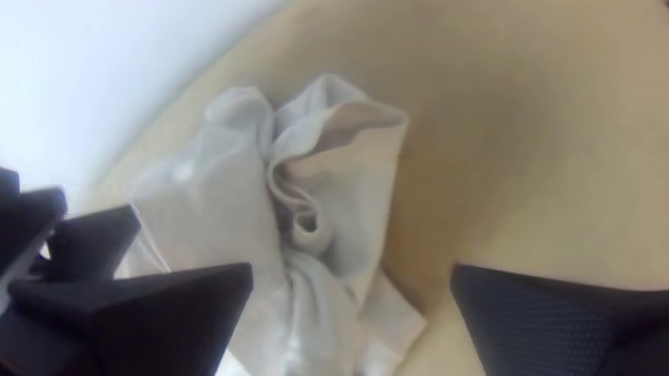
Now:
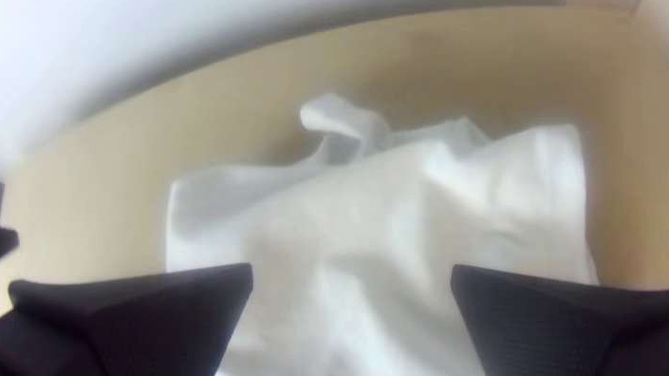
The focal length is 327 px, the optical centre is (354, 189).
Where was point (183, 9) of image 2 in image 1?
[148, 73]
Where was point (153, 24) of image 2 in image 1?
[130, 93]
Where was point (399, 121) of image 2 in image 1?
[291, 89]
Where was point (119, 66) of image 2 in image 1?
[118, 138]
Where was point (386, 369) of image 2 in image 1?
hidden
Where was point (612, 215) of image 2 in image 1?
[522, 87]
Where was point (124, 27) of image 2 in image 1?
[108, 104]
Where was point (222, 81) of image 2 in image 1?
[175, 116]
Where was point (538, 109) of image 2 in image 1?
[413, 23]
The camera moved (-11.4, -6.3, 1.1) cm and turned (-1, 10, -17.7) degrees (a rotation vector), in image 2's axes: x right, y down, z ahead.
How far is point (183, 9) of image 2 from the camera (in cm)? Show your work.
Match in image 1: (148, 73)
Lens distortion: too large to triangulate
Depth ≈ 43.9 cm
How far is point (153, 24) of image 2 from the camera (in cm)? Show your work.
Match in image 1: (130, 93)
Lens distortion: too large to triangulate
Depth ≈ 44.7 cm
